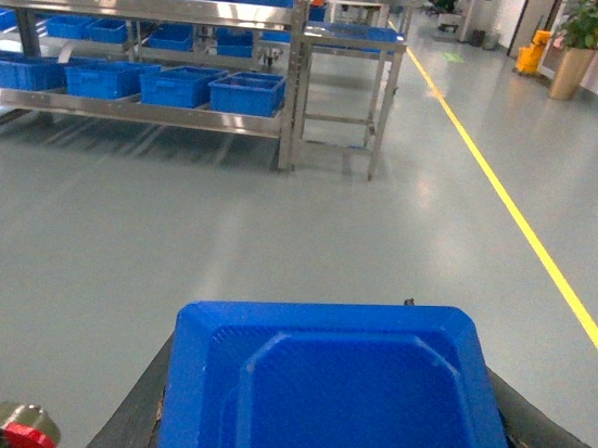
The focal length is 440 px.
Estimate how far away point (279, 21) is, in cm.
206.5
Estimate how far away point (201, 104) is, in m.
2.518
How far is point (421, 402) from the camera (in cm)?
6.4
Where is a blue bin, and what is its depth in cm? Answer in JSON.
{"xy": [285, 392], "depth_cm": 6.3}
